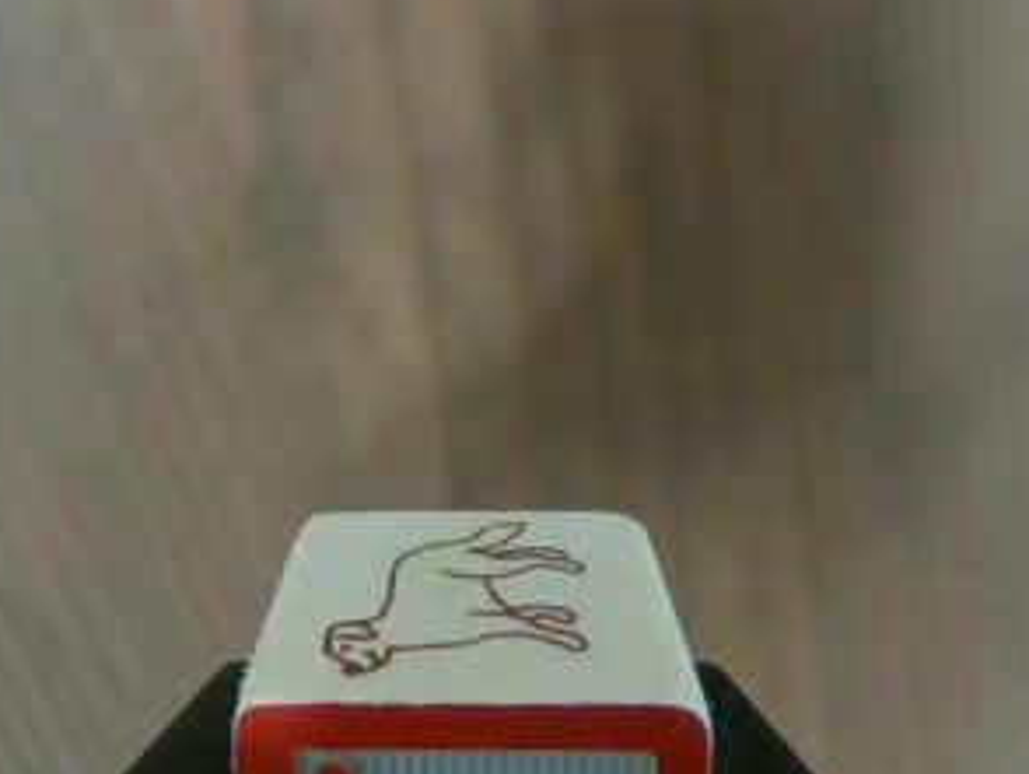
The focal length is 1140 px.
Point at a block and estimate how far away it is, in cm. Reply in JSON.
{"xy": [470, 712], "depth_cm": 7.0}
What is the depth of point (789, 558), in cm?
20.7
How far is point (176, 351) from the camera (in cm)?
15.7
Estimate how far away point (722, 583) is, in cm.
20.2
